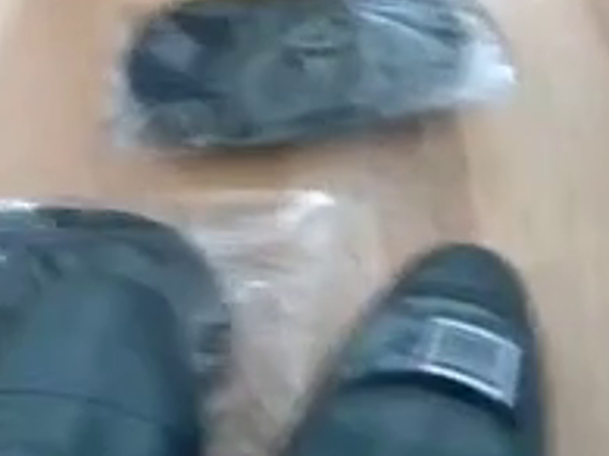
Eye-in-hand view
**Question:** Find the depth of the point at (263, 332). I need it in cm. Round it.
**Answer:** 23

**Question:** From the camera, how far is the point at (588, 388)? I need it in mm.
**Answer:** 211

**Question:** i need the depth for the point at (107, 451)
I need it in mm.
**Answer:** 151

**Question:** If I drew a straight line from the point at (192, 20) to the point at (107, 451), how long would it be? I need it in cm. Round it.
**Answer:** 18

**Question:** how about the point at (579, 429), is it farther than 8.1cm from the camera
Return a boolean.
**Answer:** true

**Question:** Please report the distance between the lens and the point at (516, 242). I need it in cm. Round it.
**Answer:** 24

